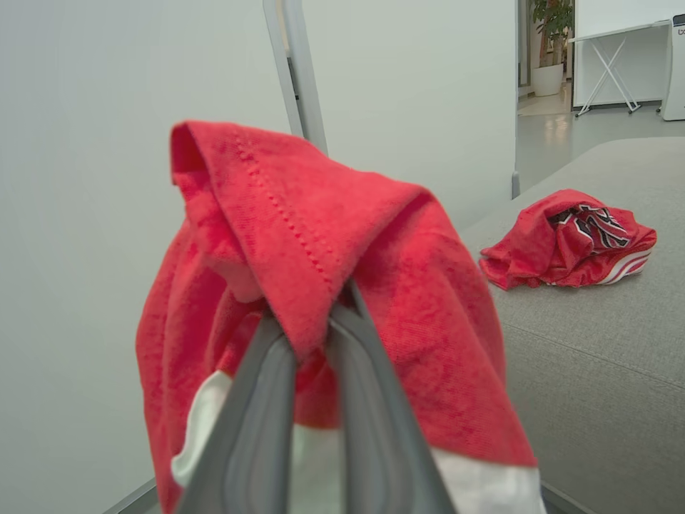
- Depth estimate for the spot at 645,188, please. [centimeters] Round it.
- 68 centimeters
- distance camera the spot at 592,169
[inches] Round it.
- 33 inches
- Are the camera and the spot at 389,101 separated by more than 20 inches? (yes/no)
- Yes
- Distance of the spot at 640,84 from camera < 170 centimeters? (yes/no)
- No
